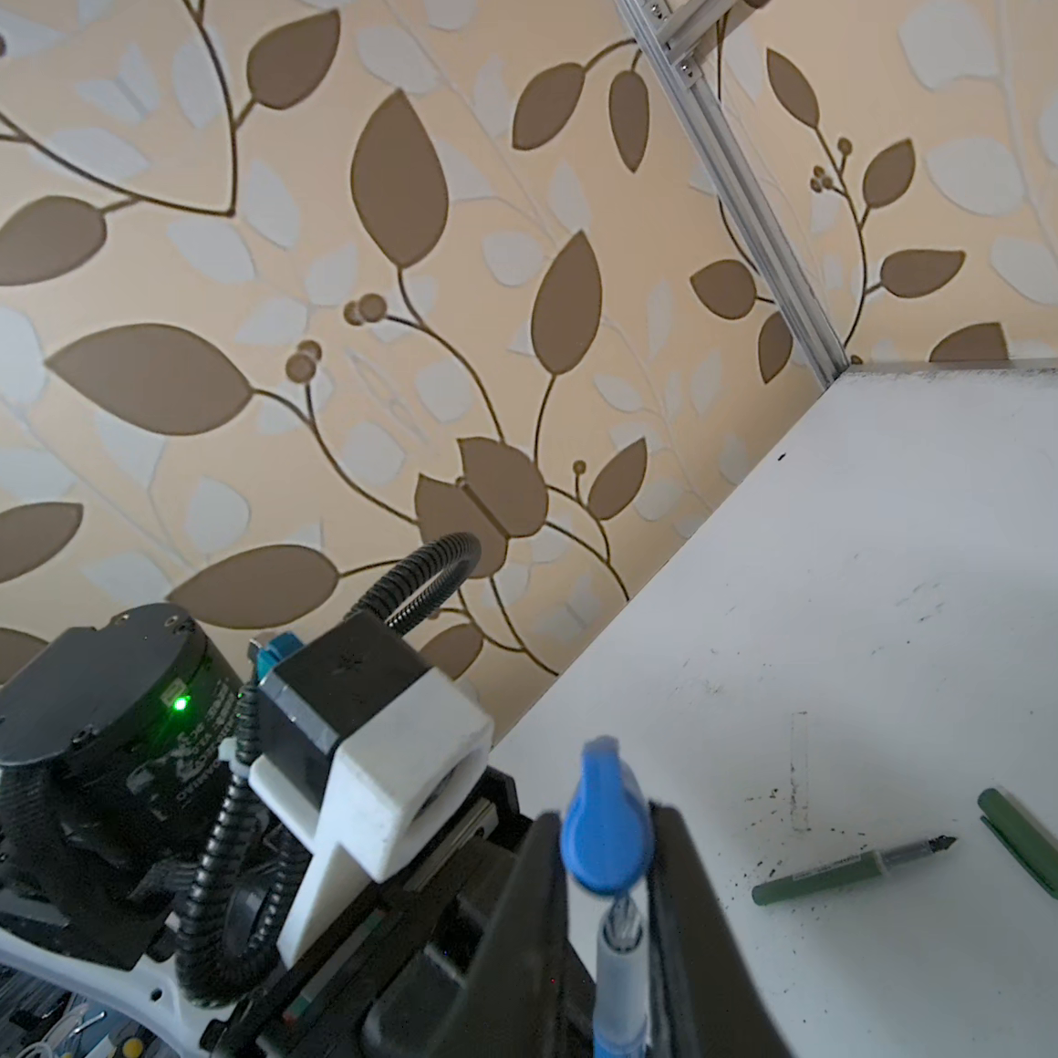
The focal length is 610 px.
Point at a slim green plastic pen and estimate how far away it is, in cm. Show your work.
Pixel: (846, 872)
Edge pixels: (753, 901), (955, 838)
Apparent size = √((955 − 753)² + (901 − 838)²) = 212 px
True size ≈ 12.1 cm
Depth = focal length × true size / apparent size = 610 × 12.1 / 212 = 34.8 cm
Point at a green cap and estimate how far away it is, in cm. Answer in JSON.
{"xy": [1035, 845], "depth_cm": 30.6}
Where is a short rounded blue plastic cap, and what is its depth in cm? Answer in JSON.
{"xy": [600, 787], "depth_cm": 8.5}
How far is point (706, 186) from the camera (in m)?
0.757
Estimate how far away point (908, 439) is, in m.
0.614
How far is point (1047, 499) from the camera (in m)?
0.462
